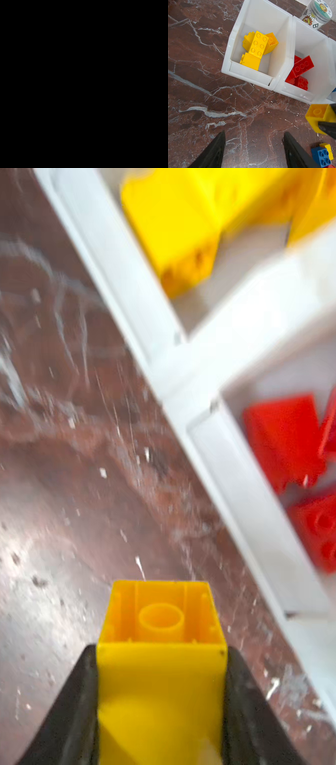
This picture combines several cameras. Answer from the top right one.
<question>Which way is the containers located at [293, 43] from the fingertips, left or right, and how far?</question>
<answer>The left/right displacement of the containers located at [293, 43] relative to the tool tip is 8.7 cm right.</answer>
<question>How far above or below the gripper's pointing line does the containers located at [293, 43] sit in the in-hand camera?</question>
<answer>Measured in the wrist cam image, the containers located at [293, 43]'s vertical distance from the end effector's aim line is 6.7 cm up.</answer>
